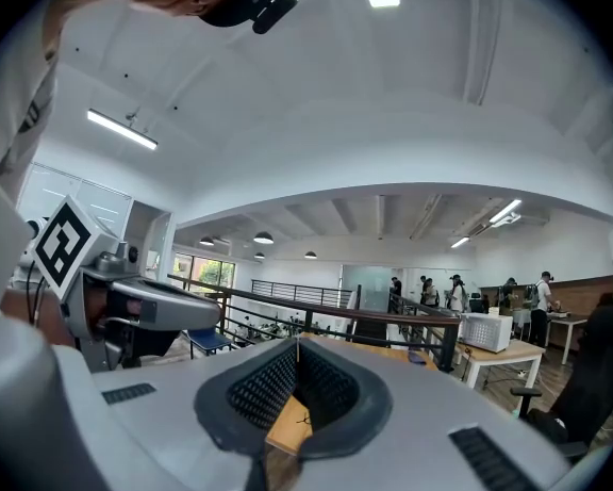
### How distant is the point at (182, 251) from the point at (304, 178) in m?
5.27 metres

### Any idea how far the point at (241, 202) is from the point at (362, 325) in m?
5.21 metres

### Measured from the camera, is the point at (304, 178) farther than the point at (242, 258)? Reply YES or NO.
NO

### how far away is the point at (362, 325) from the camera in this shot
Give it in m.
4.96 metres

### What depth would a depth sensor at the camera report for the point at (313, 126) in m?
1.98 metres

